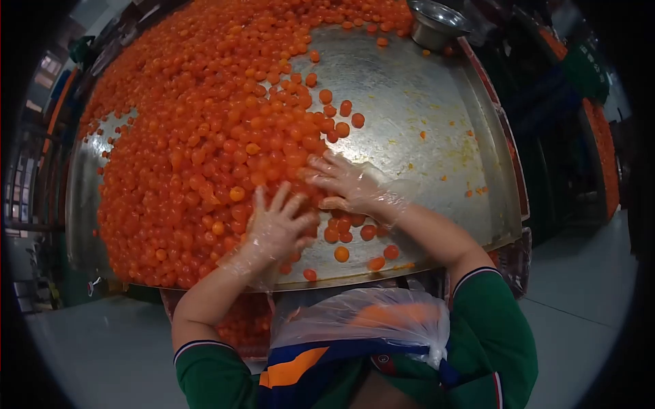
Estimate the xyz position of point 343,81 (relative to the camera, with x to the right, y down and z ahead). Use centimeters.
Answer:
(4.7, -31.6, 45.8)

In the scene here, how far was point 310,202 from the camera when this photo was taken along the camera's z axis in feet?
1.308

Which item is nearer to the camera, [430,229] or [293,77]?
[430,229]

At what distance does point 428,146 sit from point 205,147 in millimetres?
501

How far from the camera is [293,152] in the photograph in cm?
38.4

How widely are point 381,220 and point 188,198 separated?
0.405m

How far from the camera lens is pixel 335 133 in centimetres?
43.7

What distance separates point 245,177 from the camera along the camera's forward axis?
15.74 inches

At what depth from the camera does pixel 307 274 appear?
40.8 centimetres

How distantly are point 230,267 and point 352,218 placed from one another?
0.245m

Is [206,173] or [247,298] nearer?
[206,173]

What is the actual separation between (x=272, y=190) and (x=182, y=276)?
1.010 ft

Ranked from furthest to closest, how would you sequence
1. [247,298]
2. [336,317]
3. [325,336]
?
1. [247,298]
2. [336,317]
3. [325,336]

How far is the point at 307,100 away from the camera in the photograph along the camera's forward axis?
17.72 inches

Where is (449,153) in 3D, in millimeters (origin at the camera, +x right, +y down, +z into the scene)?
(301, -128, 427)

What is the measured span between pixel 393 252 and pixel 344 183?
172 millimetres

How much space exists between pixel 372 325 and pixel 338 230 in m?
0.237

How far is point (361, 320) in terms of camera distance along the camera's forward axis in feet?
0.666

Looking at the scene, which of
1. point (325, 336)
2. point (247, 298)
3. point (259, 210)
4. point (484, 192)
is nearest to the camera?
point (325, 336)

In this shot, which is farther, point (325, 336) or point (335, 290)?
point (335, 290)

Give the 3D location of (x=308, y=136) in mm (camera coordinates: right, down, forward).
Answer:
(-33, -146, 422)

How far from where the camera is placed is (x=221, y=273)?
0.996 feet

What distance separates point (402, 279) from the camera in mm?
428
